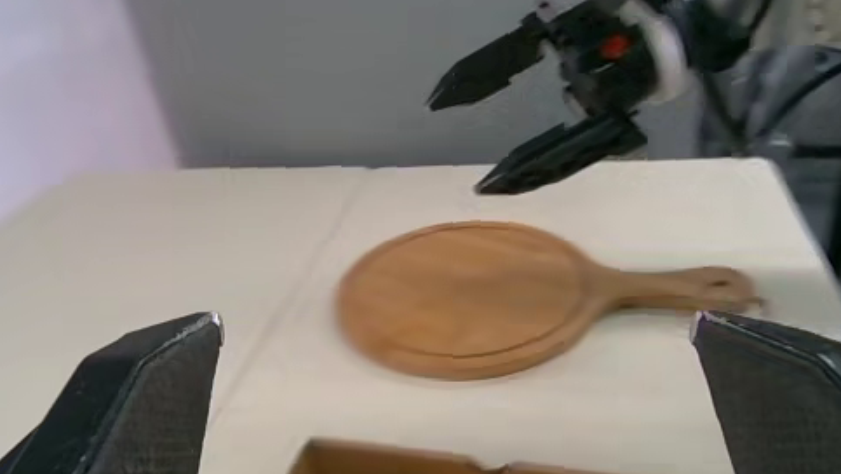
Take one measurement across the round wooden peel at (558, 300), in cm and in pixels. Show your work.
Physical size ≈ 30.3 cm
Opposite edges: (338, 300), (754, 300)
Apparent size = 754 − 338 = 416 px
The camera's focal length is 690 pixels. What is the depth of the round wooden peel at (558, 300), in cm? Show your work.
Depth = focal length × physical size / apparent size = 690 × 30.3 / 416 = 50.3 cm
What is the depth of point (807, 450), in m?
0.07
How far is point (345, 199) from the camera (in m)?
0.74
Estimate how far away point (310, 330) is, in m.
0.53
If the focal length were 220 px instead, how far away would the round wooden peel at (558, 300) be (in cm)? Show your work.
Depth = focal length × physical size / apparent size = 220 × 30.3 / 416 = 16.0 cm
